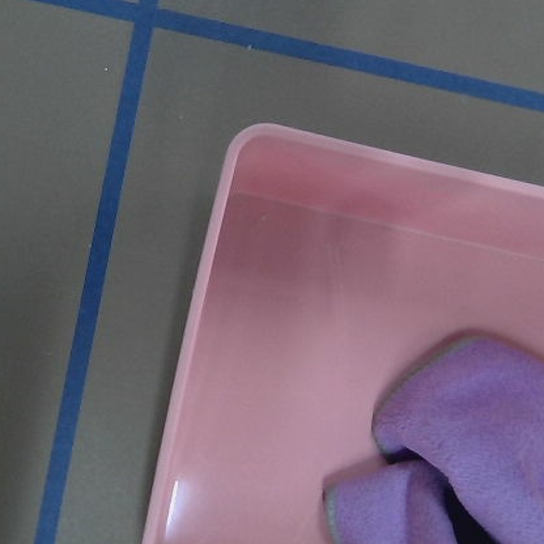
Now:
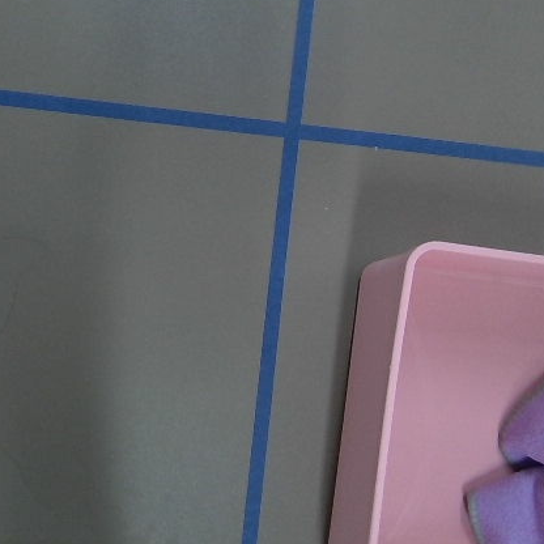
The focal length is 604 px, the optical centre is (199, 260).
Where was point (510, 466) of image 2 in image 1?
[384, 457]
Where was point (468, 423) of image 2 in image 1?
[337, 400]
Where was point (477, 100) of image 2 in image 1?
[380, 2]
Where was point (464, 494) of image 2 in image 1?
[324, 489]
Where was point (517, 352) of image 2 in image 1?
[403, 316]
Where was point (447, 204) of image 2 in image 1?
[332, 126]
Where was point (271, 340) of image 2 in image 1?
[96, 276]
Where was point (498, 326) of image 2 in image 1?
[383, 282]
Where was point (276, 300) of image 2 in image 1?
[107, 225]
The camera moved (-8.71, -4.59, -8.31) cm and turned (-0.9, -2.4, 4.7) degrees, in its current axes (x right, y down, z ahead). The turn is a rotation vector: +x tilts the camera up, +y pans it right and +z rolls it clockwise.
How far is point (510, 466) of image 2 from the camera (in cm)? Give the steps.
In image 1: (384, 457)
Lens distortion: small
With the camera's turn undone = (384, 457) rotated by (0.9, 2.4, -4.7) degrees = (426, 432)
Shift in x = 426 − 510 = -84 px
Pixels from centre = 426 − 199 = 227 px
Depth = (focal length × move right − pixels from centre × move ahead) ÷ shift = (604 × (-8.71) − 227 × (-8.31)) ÷ (-84) = (-5260.84 − (-1886.37)) ÷ (-84) = -3374.47 ÷ (-84) = 40.2 cm
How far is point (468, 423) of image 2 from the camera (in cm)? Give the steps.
In image 1: (337, 400)
Lens distortion: small
With the camera's turn undone = (337, 400) rotated by (0.9, 2.4, -4.7) degrees = (374, 379)
Shift in x = 374 − 468 = -94 px
Pixels from centre = 374 − 199 = 175 px
Depth = (focal length × move right − pixels from centre × move ahead) ÷ shift = (604 × (-8.71) − 175 × (-8.31)) ÷ (-94) = (-5260.84 − (-1454.25)) ÷ (-94) = -3806.59 ÷ (-94) = 40.5 cm
